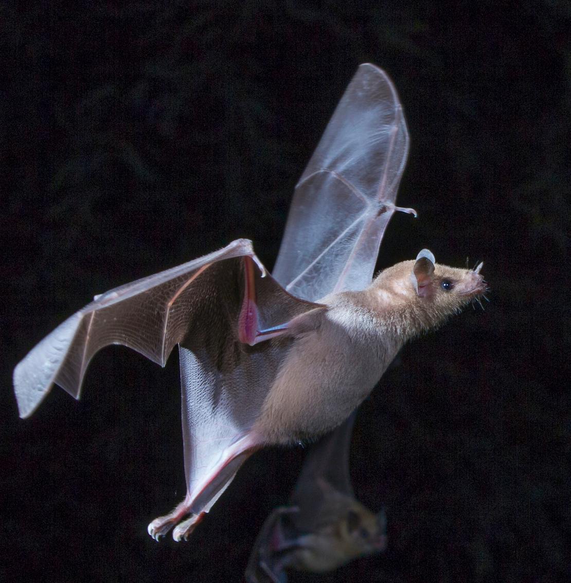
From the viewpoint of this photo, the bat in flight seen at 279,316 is 28cm away.
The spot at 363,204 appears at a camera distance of 33cm.
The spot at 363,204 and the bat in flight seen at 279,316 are 6cm apart.
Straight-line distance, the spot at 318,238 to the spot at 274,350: 6cm.
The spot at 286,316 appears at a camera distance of 28cm.
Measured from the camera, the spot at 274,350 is 29cm away.
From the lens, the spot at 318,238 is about 33cm away.
